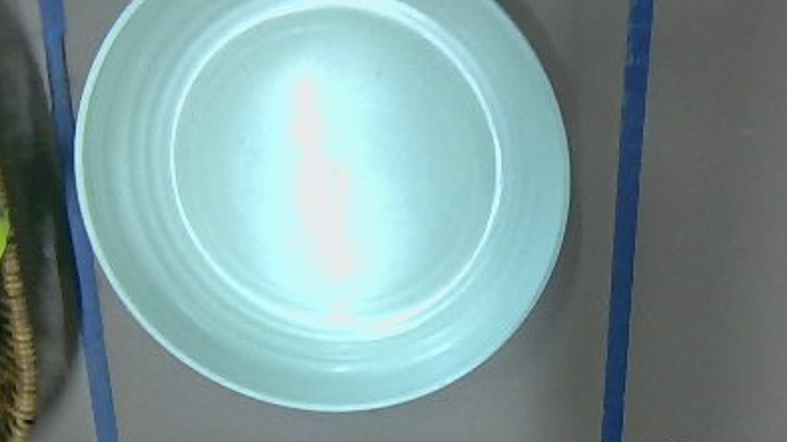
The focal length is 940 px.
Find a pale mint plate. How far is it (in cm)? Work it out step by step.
Location: (322, 151)
Edges: (76, 167), (568, 167)
Apparent size = 568 - 76 = 492 px
Physical size: about 19.5 cm
Depth = focal length * physical size / apparent size = 940 * 19.5 / 492 = 37.3 cm
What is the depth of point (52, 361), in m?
0.426
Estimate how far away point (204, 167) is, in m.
0.389
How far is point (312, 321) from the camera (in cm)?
41.2
